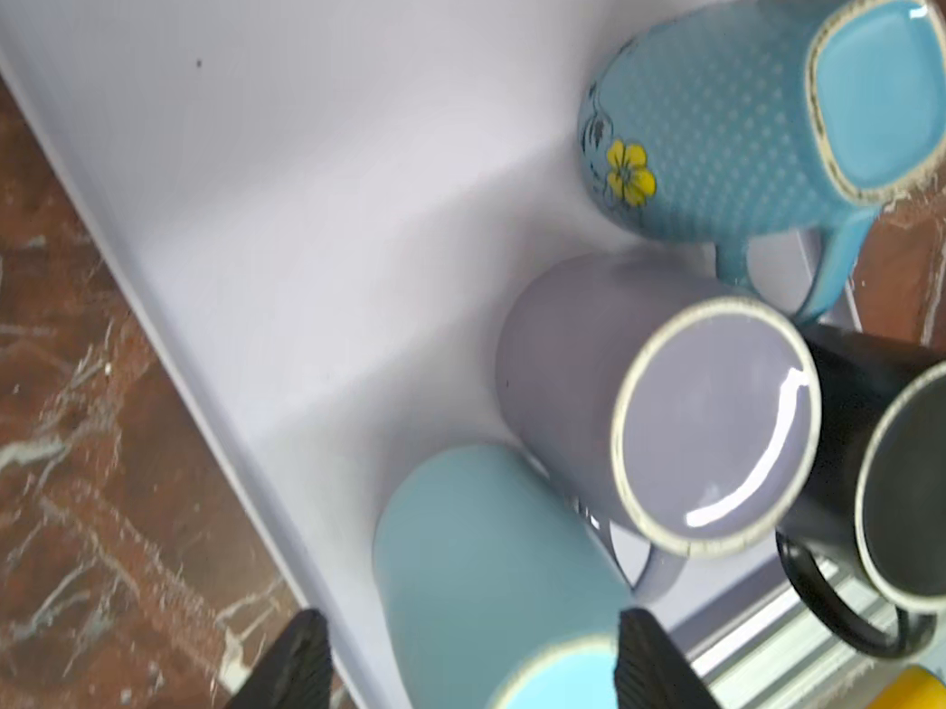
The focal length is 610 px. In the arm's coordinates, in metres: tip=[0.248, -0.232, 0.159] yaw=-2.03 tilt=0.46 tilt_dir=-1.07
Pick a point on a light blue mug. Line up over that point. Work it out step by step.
Light blue mug: at (505, 591)
Going straight down, the gripper lands at: (361, 401)
Error right in the image: about 0.031 m
Error up in the image: about -0.033 m
Image right, in the arm's axes = (cos(yaw), sin(yaw)) = (cos(-2.03), sin(-2.03)) = (-0.443, -0.896)
Image up, in the arm's axes = (-sin(yaw), cos(yaw)) = (0.896, -0.443)
Move = error right * image right + error up * image up = 0.031 * (-0.443, -0.896) + (-0.033) * (0.896, -0.443) = (-0.043, -0.013) m
Target = tip + move = (0.248, -0.232) + (-0.043, -0.013) = (0.205, -0.245) m
Length of the move = sqrt((-0.043)^2 + (-0.013)^2) = 0.045 m
Lined up before the move (within 0.02 m)? 0.045 >= 0.02, so no
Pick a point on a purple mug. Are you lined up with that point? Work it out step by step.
Purple mug: at (655, 377)
Going straight down, the gripper lands at: (361, 401)
Error right in the image: about 0.073 m
Error up in the image: about 0.023 m
Image right, in the arm's axes = (cos(yaw), sin(yaw)) = (cos(-2.03), sin(-2.03)) = (-0.443, -0.896)
Image up, in the arm's axes = (-sin(yaw), cos(yaw)) = (0.896, -0.443)
Move = error right * image right + error up * image up = 0.073 * (-0.443, -0.896) + 0.023 * (0.896, -0.443) = (-0.012, -0.076) m
Target = tip + move = (0.248, -0.232) + (-0.012, -0.076) = (0.236, -0.308) m
Length of the move = sqrt((-0.012)^2 + (-0.076)^2) = 0.077 m
Lined up (within 0.02 m)? 0.077 >= 0.02, so no
